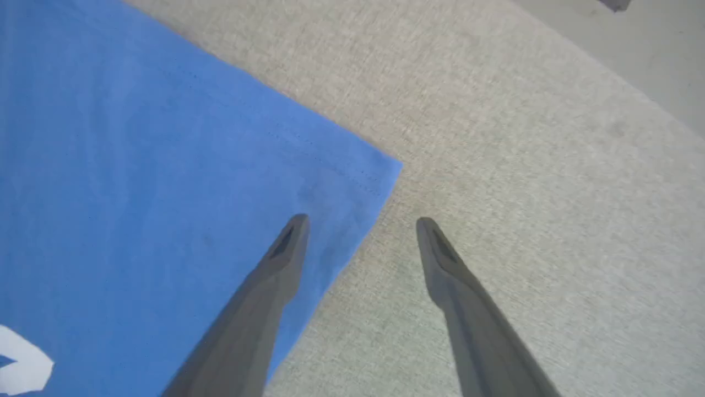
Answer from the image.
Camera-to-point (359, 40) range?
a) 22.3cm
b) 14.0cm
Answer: b)
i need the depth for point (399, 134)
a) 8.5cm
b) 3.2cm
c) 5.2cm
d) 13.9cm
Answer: d)
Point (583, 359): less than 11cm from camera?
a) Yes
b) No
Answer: b)
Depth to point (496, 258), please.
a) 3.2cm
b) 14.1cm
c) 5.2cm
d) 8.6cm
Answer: b)
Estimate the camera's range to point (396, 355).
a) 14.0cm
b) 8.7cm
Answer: a)
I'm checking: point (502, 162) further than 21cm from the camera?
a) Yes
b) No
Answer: b)
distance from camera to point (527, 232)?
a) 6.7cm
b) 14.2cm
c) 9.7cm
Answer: b)
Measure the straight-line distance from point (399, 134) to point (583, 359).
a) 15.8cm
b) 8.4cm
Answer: a)
